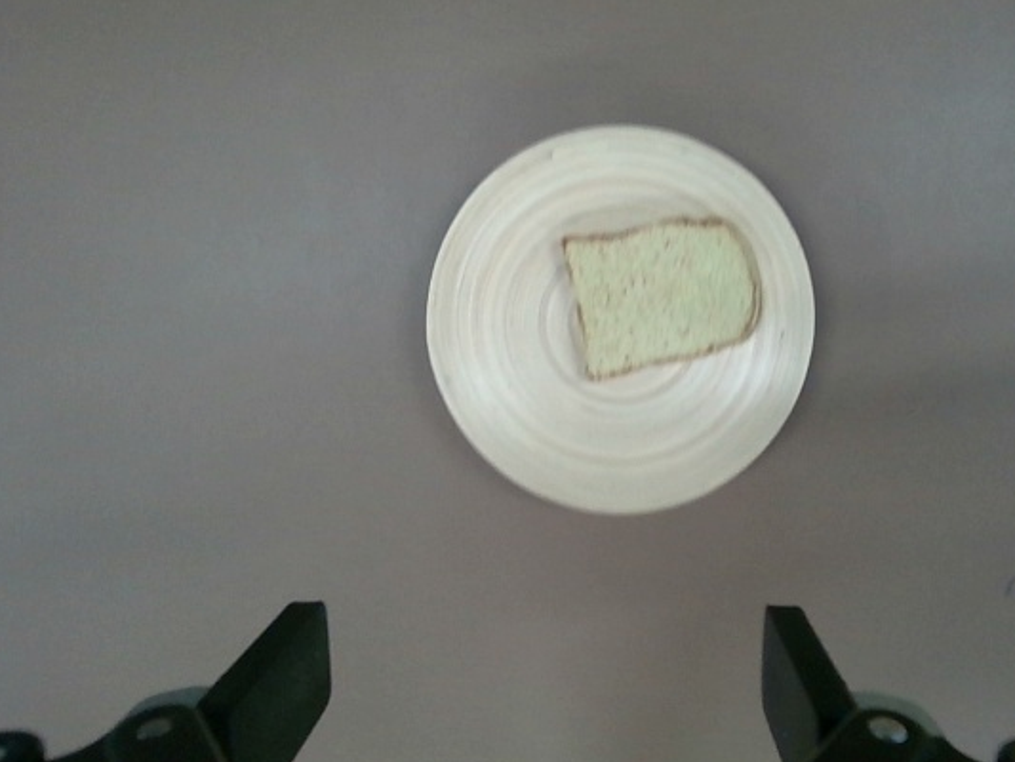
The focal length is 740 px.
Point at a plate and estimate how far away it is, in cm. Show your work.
Pixel: (648, 439)
Opposite edges: (427, 320), (814, 320)
Size in the image = 814 - 427 = 387 px
Real size ≈ 30.2 cm
Distance from the camera = focal length · real size / size in the image = 740 · 30.2 / 387 = 57.7 cm
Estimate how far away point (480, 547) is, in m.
0.647
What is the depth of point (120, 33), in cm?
59.1
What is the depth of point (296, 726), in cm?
13.7
